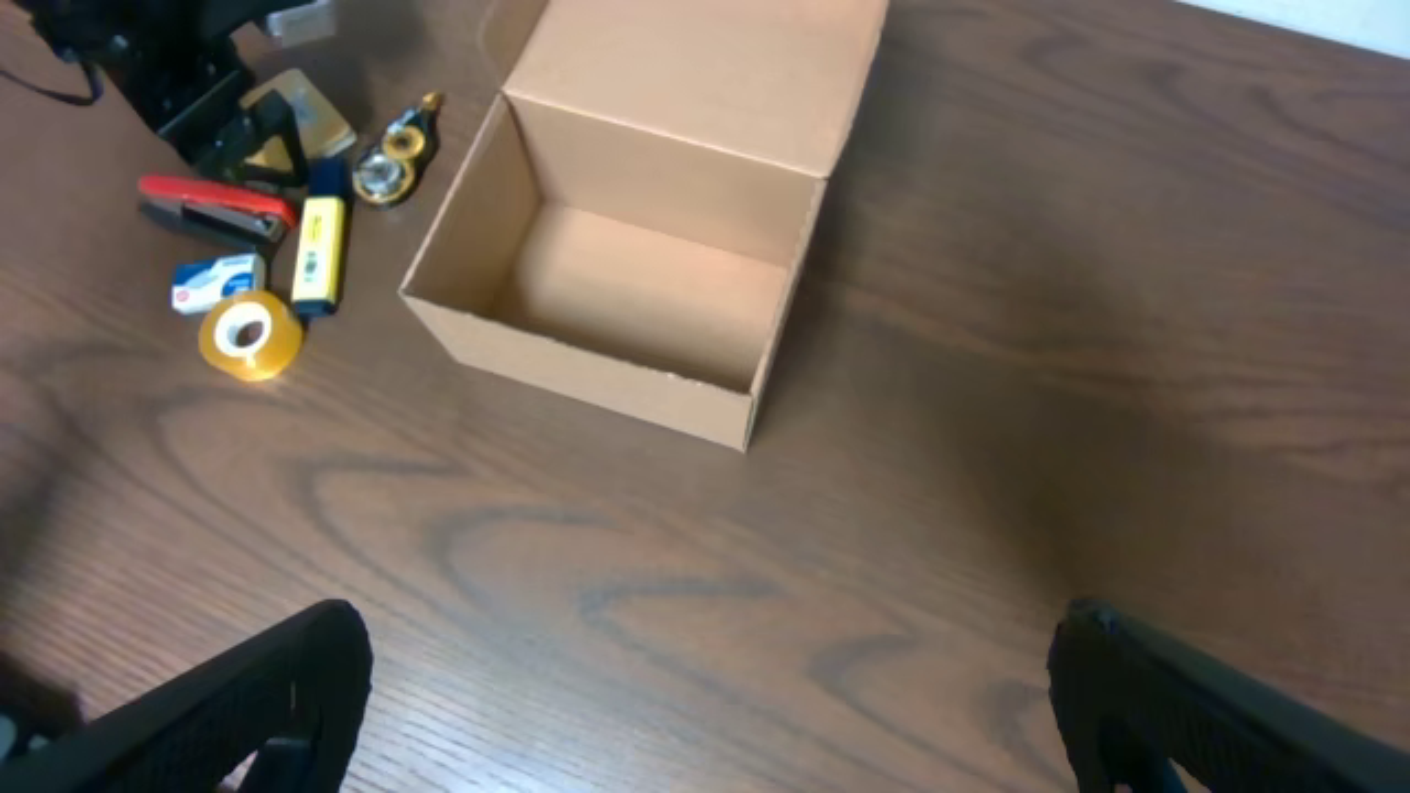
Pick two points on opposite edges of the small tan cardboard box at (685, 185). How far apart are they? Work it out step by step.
True size ~ 19.4 cm
Endpoints: (485, 123), (810, 225)
Size in the image = sqrt((810 - 485)**2 + (225 - 123)**2) = 341 px
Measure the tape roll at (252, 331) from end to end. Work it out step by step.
True size ~ 5.6 cm
Endpoints: (218, 369), (283, 304)
Size in the image = sqrt((283 - 218)**2 + (369 - 304)**2) = 92 px
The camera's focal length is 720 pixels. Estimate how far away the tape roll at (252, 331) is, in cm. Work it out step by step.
Depth = focal length * true size / size in the image = 720 * 5.6 / 92 = 43.8 cm
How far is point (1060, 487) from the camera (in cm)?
42.7
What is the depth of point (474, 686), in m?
0.393
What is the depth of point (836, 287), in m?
0.472
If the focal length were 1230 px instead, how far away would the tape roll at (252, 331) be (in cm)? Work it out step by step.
Depth = focal length * true size / size in the image = 1230 * 5.6 / 92 = 74.9 cm
